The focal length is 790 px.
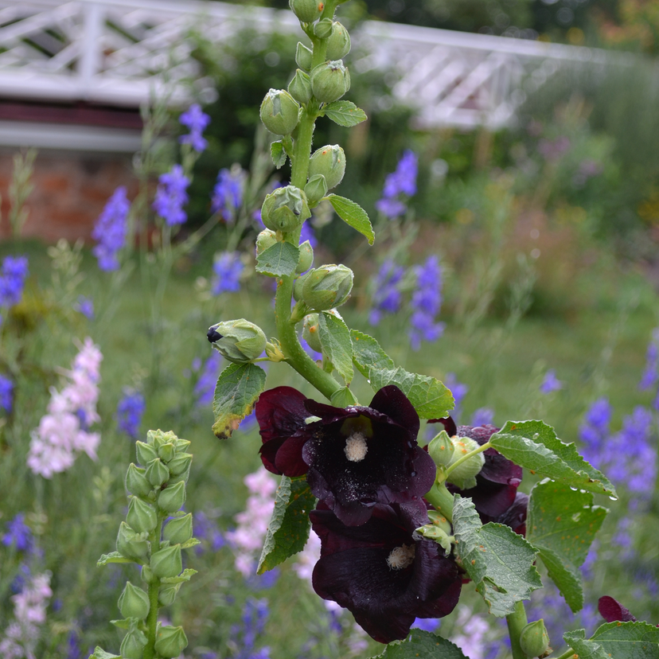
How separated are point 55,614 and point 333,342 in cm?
153

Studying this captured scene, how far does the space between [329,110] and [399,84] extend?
26.6 ft

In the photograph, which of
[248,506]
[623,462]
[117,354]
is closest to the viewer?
[248,506]

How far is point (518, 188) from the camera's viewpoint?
795cm

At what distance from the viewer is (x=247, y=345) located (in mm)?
549

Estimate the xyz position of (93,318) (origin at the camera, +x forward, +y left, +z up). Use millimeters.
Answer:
(2257, 680, 31)

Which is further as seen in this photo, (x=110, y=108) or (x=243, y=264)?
(x=110, y=108)

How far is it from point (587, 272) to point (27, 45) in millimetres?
5744

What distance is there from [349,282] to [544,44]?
39.1 ft

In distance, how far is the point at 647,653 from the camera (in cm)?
54

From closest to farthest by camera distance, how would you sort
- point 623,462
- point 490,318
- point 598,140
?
point 623,462, point 490,318, point 598,140

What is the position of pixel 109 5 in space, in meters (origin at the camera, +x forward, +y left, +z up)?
(7.48, 2.10, 3.09)

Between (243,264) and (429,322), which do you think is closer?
(243,264)

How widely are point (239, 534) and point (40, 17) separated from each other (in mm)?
6801

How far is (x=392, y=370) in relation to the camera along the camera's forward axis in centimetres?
57

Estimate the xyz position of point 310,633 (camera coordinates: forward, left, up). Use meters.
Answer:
(1.84, 0.04, -0.71)

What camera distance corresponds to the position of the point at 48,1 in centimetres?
731

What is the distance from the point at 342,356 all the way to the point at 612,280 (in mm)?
7451

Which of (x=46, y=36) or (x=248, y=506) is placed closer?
(x=248, y=506)

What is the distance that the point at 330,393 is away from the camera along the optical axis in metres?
0.56

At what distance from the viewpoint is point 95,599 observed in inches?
71.7

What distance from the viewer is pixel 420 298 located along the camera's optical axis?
2.55 meters

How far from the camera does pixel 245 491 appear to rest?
285 cm
